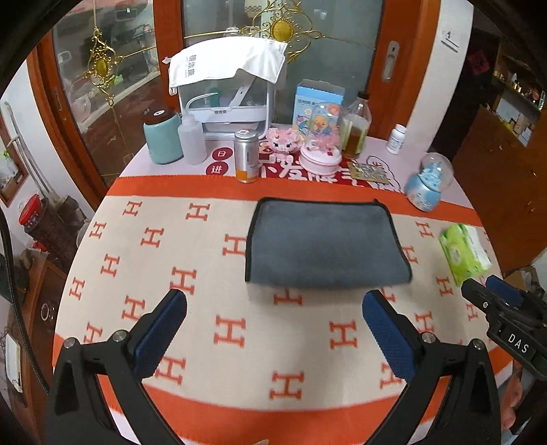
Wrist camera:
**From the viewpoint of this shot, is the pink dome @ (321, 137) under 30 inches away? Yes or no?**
yes

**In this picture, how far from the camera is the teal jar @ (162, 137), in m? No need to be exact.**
roughly 0.44 metres

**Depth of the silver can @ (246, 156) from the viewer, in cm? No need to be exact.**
roughly 41 centimetres

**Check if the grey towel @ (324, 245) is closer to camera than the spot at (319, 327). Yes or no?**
no

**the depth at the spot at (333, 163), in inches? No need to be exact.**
roughly 18 inches

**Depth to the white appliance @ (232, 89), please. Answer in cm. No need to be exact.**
roughly 44 centimetres

